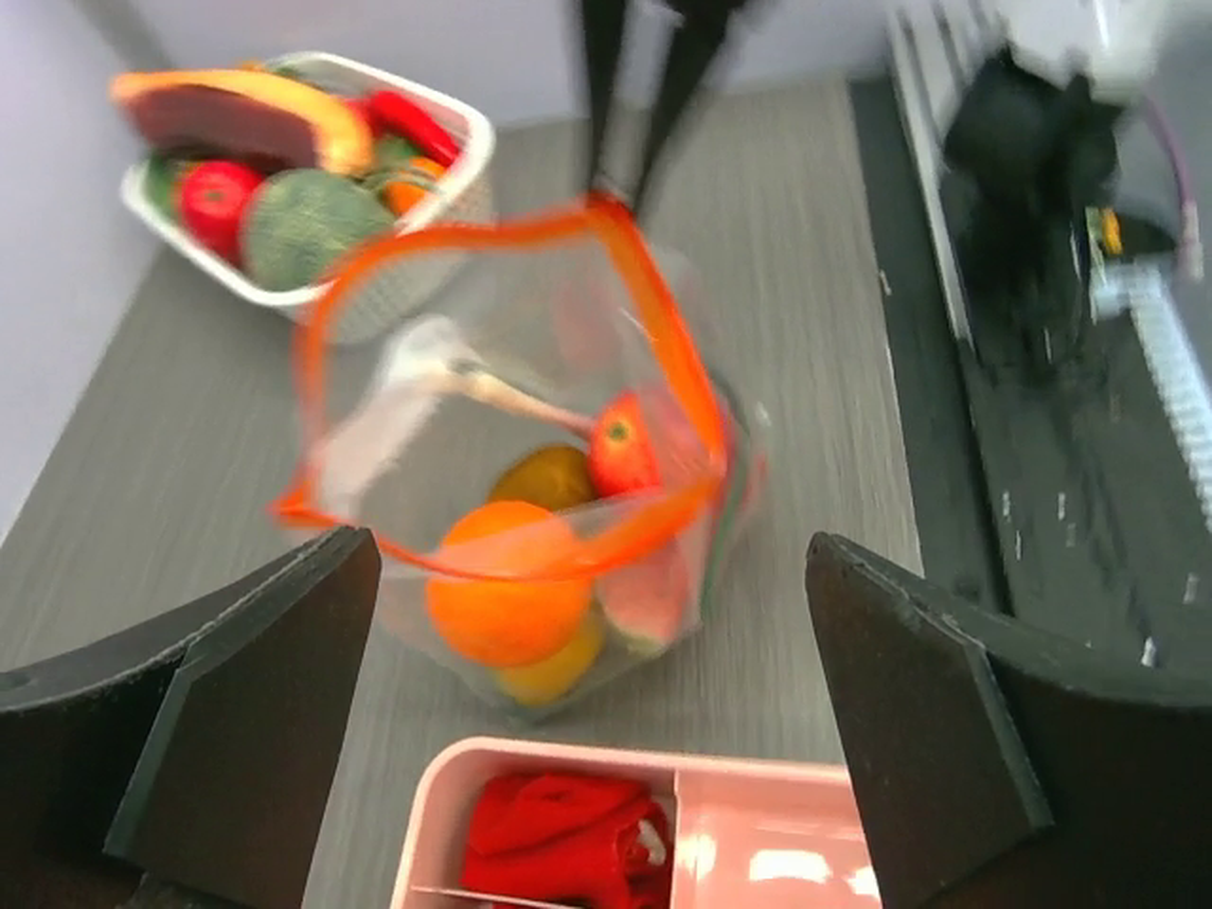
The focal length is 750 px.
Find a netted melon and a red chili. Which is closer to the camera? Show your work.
Netted melon: at (309, 216), depth ≈ 54.0 cm
Red chili: at (392, 112), depth ≈ 65.3 cm
Compare the depths: 54.0 < 65.3
Closer to the camera: netted melon
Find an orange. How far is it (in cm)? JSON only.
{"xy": [499, 623], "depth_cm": 31.4}
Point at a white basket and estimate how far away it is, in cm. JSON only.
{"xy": [461, 197], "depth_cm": 57.7}
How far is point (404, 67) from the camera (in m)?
0.732
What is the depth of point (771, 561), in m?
0.442
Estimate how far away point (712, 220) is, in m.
0.604
